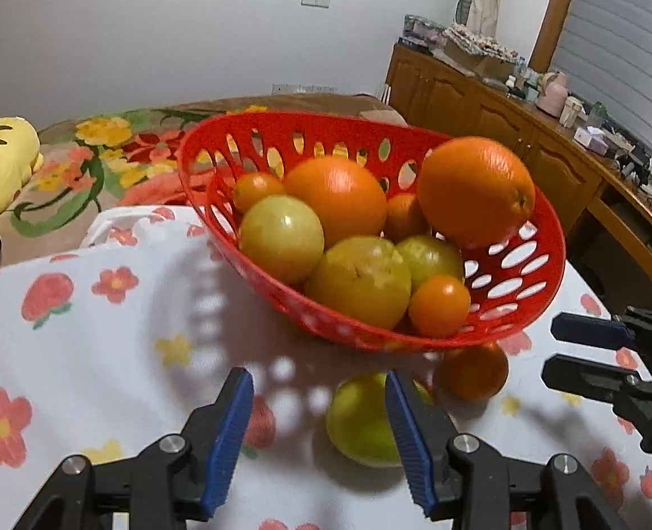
In this image, which is closer: pixel (42,136) or pixel (604,369)? Answer in a sentence.

For pixel (42,136) versus pixel (604,369), closer to the camera is pixel (604,369).

Which of pixel (173,313) or pixel (545,89) is the shorter distance from the camera? Answer in a sentence.

Pixel (173,313) and pixel (545,89) differ in depth, and the closer of them is pixel (173,313).

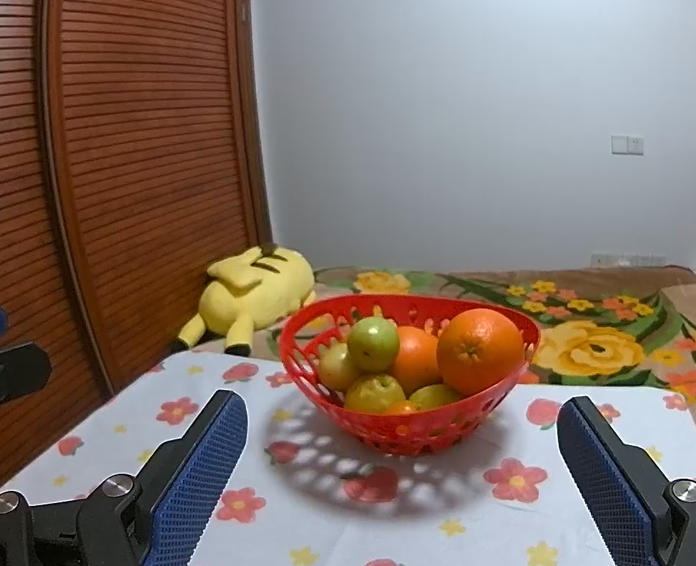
In this image, which is closer: pixel (518,477) or pixel (134,353)? Answer in a sentence.

For pixel (518,477) versus pixel (134,353), closer to the camera is pixel (518,477).

Which of pixel (403,252) or pixel (136,282) is the shorter distance from the camera? Answer in a sentence.

Pixel (403,252) and pixel (136,282) differ in depth, and the closer of them is pixel (136,282).

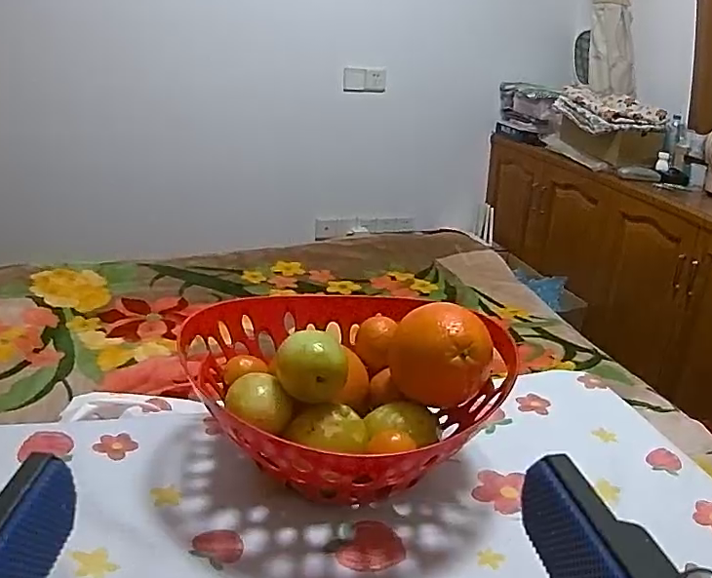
In this image, which is closer: pixel (413,115) or pixel (82,296)? Answer in a sentence.

For pixel (413,115) versus pixel (82,296), closer to the camera is pixel (82,296).

Which of pixel (494,92) or pixel (671,346) is the shorter distance from the camera? Answer in a sentence.

Pixel (494,92) and pixel (671,346) differ in depth, and the closer of them is pixel (671,346).

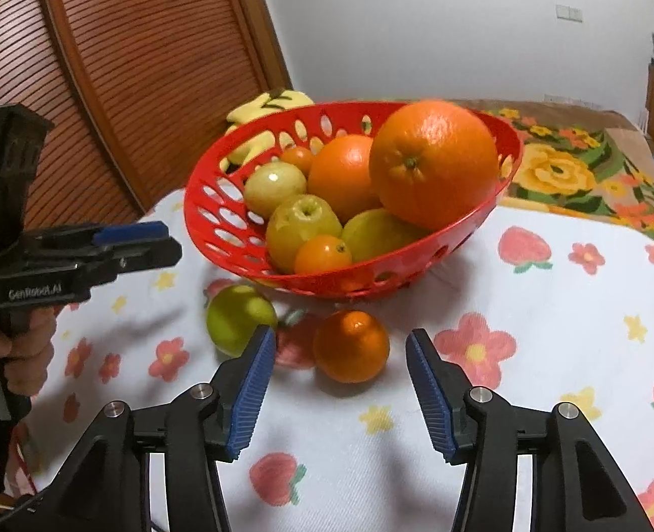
In this image, which is closer: pixel (457,156) or pixel (250,367)? Answer in a sentence.

For pixel (457,156) versus pixel (250,367), closer to the camera is pixel (250,367).

Which of pixel (470,84) or pixel (135,405) is the shorter distance from the camera? Answer in a sentence.

Pixel (470,84) and pixel (135,405) differ in depth, and the closer of them is pixel (135,405).

